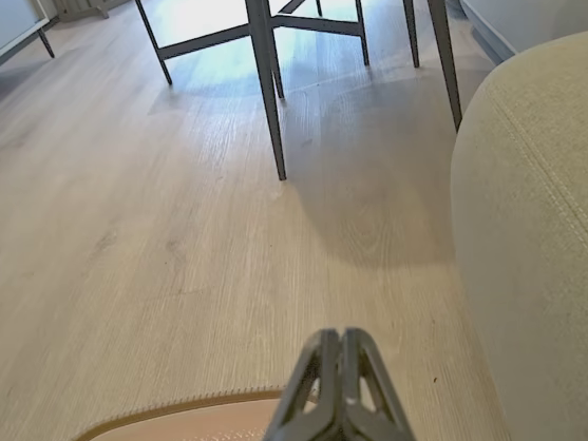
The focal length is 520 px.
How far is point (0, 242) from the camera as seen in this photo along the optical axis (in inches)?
49.77

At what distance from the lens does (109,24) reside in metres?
3.084

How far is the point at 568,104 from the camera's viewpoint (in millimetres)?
370

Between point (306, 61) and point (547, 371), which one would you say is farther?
point (306, 61)

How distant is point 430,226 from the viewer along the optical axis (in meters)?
0.869

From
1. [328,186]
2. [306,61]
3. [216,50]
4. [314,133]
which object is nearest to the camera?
[328,186]

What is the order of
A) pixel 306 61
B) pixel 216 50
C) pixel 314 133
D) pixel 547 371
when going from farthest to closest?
1. pixel 216 50
2. pixel 306 61
3. pixel 314 133
4. pixel 547 371

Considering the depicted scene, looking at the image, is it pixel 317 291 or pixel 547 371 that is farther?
pixel 317 291

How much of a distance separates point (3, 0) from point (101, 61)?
454 mm

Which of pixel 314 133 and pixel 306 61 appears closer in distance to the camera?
pixel 314 133

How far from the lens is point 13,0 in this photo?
94.79 inches

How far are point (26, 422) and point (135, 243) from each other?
415mm

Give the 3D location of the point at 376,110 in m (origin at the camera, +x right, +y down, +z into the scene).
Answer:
(0.205, -0.272, 1.298)

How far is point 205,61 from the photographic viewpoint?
202.2cm

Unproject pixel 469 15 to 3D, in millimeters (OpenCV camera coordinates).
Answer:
(504, -589, 1501)

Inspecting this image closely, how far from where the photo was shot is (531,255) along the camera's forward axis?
0.336 metres

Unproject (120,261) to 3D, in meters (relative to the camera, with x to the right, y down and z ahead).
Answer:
(-0.336, 0.081, 1.049)

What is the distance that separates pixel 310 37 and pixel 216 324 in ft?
4.534

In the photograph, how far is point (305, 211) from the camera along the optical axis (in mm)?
1011

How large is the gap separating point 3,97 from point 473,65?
1.962 metres

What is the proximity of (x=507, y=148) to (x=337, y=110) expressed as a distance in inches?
39.24

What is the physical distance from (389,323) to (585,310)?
444mm

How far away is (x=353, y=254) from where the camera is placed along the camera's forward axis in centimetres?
86.5
